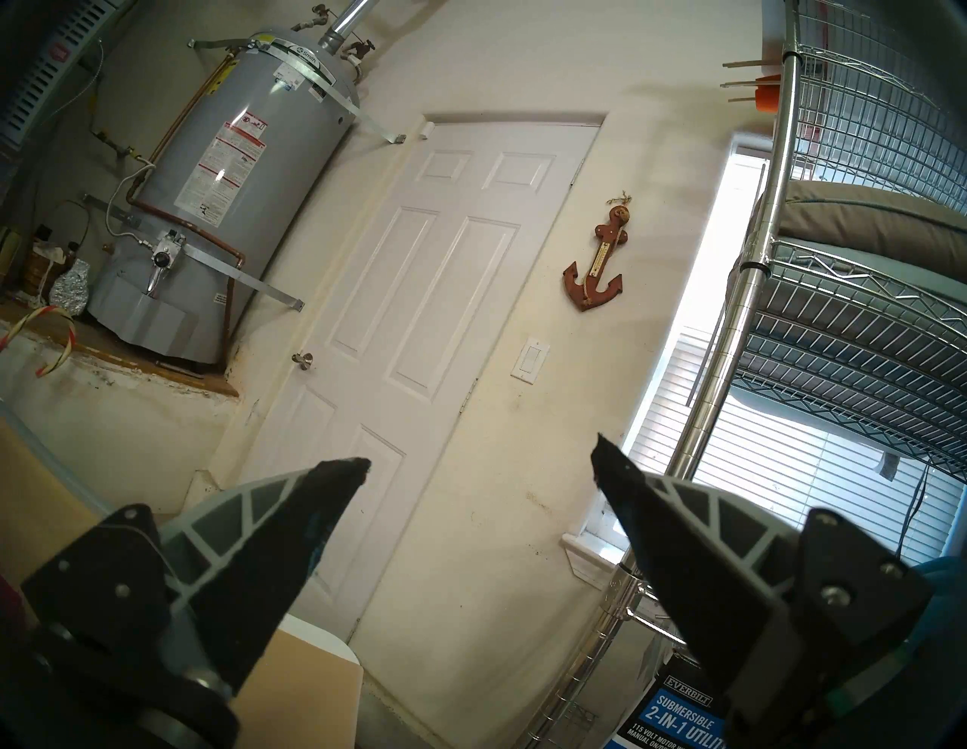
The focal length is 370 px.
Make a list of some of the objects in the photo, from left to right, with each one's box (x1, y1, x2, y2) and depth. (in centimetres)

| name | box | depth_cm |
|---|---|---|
| gray water heater | [88, 28, 358, 363] | 130.8 |
| white door | [244, 123, 597, 639] | 126.6 |
| white light switch | [511, 338, 549, 384] | 99.5 |
| brown anchor decoration | [563, 191, 631, 311] | 95.3 |
| white window blind | [587, 153, 964, 564] | 70.9 |
| orange plastic object | [755, 85, 780, 114] | 64.1 |

